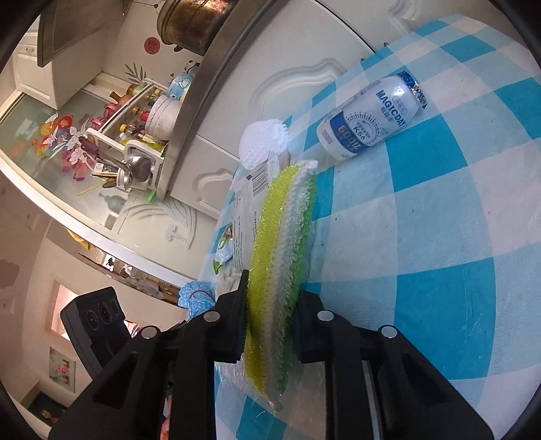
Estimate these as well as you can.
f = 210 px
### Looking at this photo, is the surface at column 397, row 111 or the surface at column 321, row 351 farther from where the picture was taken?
the surface at column 397, row 111

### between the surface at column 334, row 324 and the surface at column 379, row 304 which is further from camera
the surface at column 379, row 304

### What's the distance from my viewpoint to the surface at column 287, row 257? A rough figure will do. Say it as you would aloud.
nine centimetres

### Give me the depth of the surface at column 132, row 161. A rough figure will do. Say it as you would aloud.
fifty-eight centimetres

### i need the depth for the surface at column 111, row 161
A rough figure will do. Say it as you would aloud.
fifty-five centimetres

